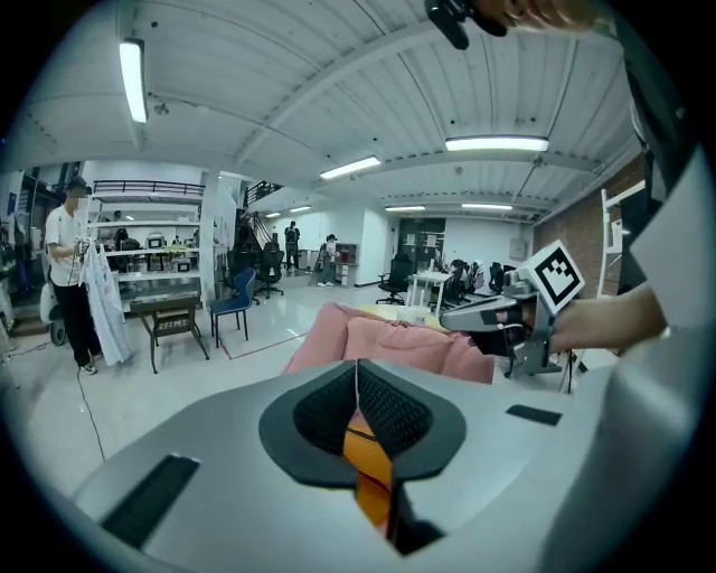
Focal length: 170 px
(1) Can you tell how far pixel 348,288 is from the camera? Reply in plain English.
Solution: I'd say 435 cm.
(2) Can you tell how far pixel 490,259 is from the camera? Reply in plain English.
Solution: I'd say 384 cm.
(3) Can you tell how far pixel 208,351 is from the camera? Reply in plain English.
Solution: I'd say 131 cm.
(4) Can you tell how far pixel 349,215 is from the camera? Reply in plain English.
Solution: I'd say 439 cm.
(5) Can you tell how far pixel 224,271 is from the camera? Reply in plain English.
Solution: I'd say 237 cm.
